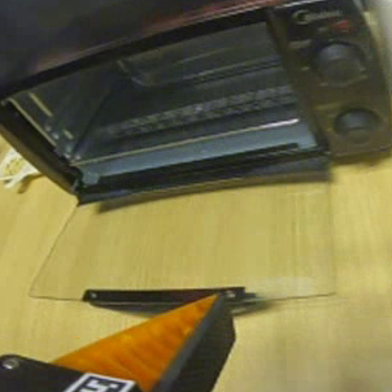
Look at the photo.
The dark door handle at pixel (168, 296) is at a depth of 34.6 centimetres.
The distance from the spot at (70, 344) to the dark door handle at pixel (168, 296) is 13.8 centimetres.
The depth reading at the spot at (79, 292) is 43.2 centimetres.
